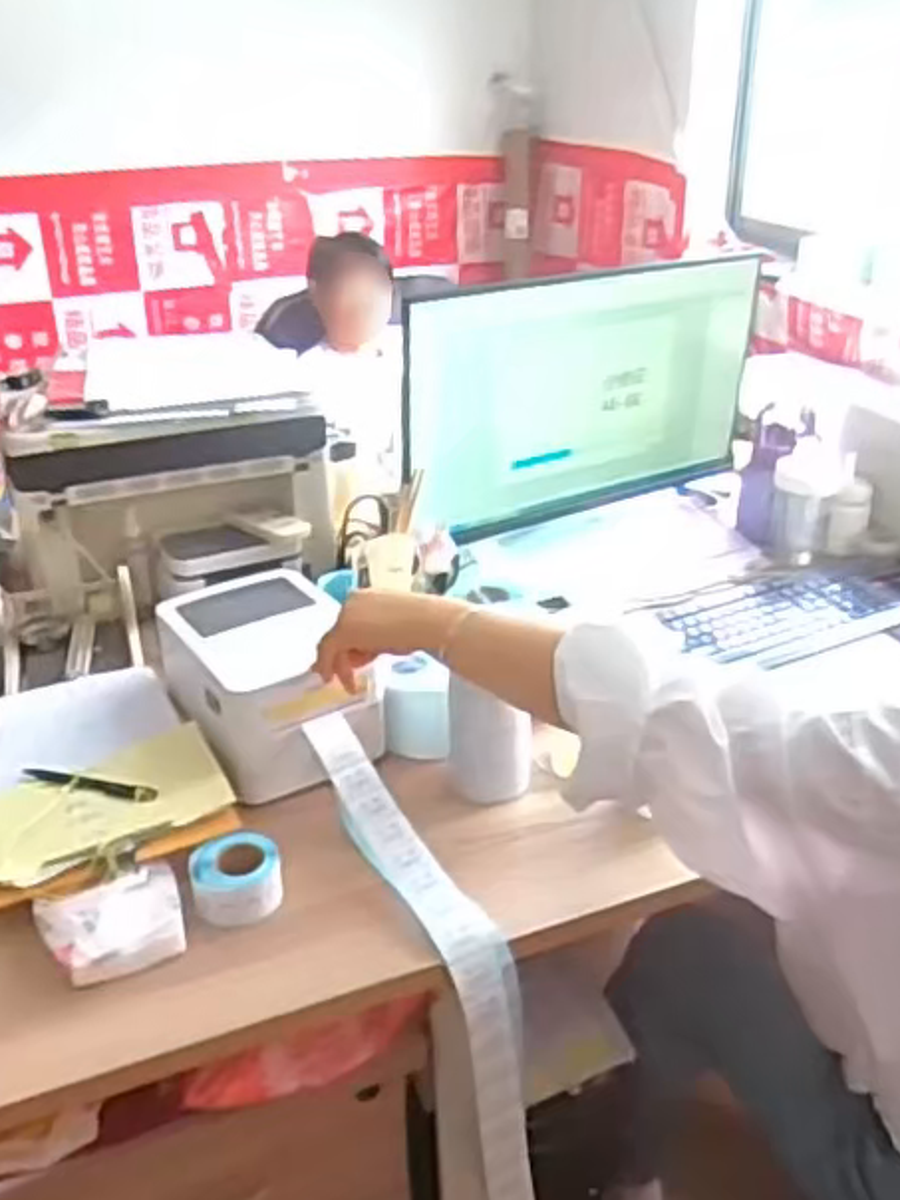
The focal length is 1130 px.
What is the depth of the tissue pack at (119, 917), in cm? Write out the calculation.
Opposite edges: (43, 944), (181, 898)
Actual span ≈ 11.7 cm
Apparent span = √((181 - 43)² + (944 - 898)²) = 145 px
Depth = focal length × actual span / apparent span = 1130 × 11.7 / 145 = 91.2 cm
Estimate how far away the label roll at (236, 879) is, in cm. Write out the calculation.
Opposite edges: (237, 831), (237, 928)
Actual span ≈ 8.2 cm
Apparent span = 928 - 831 = 97 px
Depth = focal length × actual span / apparent span = 1130 × 8.2 / 97 = 95.5 cm
